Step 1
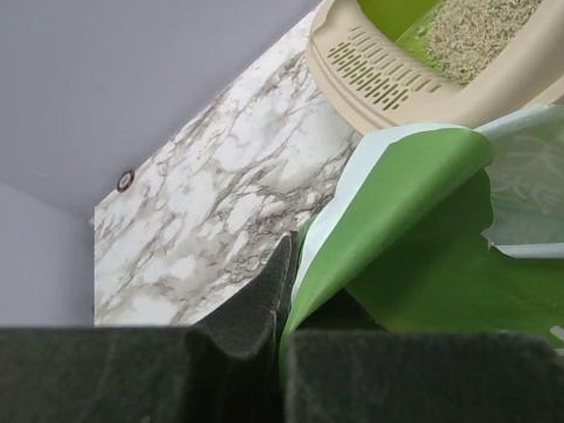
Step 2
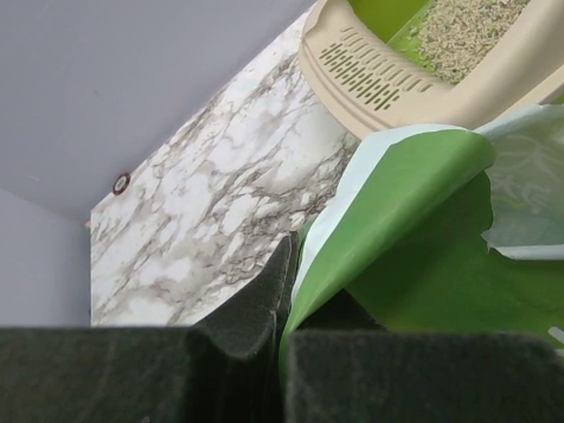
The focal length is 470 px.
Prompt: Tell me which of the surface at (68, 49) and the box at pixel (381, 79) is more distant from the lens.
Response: the surface at (68, 49)

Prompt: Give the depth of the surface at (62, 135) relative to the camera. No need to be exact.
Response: ~28 inches

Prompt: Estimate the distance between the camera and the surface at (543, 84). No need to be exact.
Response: ~11 inches

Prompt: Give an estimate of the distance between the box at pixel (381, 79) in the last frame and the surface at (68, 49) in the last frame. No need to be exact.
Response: ~18 inches

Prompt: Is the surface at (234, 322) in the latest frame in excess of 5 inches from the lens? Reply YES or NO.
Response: NO

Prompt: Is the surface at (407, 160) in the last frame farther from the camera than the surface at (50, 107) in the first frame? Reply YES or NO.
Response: NO

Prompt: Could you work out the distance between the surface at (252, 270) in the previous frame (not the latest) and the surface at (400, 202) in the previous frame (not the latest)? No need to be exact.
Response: ~16 inches

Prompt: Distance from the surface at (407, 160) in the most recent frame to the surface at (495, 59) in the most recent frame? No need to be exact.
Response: ~9 inches

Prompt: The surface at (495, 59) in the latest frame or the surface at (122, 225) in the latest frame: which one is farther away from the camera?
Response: the surface at (122, 225) in the latest frame

